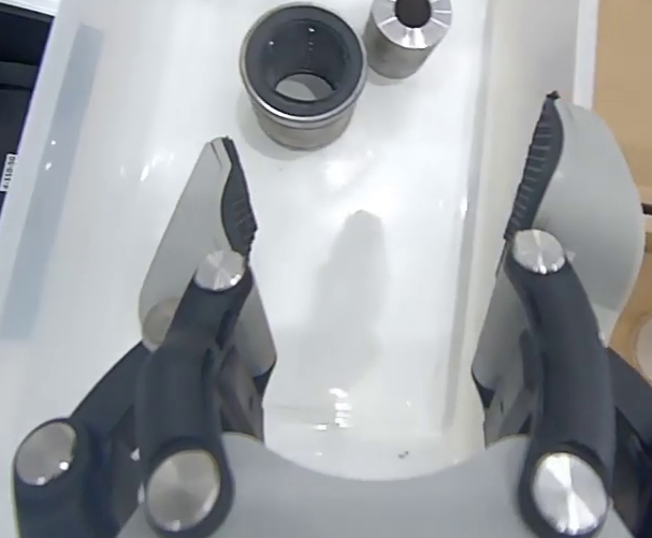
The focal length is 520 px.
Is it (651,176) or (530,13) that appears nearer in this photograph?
(530,13)

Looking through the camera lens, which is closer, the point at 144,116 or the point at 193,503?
the point at 193,503

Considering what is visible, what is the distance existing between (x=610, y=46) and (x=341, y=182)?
0.180m

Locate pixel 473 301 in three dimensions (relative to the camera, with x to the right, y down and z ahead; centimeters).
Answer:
(7.6, 1.8, 27.5)

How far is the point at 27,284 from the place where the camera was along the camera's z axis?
18.5 cm

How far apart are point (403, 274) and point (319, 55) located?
0.120 m

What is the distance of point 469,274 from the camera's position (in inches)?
10.83

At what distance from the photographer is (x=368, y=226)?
27.3 centimetres

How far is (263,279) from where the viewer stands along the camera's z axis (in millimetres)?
273

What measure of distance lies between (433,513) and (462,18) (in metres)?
0.269

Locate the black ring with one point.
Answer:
[300, 88]

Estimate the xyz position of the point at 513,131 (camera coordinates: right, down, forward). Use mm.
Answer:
(92, -67, 242)

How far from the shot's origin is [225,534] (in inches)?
2.53

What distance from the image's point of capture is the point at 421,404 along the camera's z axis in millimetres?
281

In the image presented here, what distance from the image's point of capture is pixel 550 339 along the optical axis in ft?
0.250

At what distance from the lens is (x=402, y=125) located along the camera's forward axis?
0.883ft

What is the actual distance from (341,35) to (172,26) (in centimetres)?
11.3

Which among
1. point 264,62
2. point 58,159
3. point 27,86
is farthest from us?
point 27,86
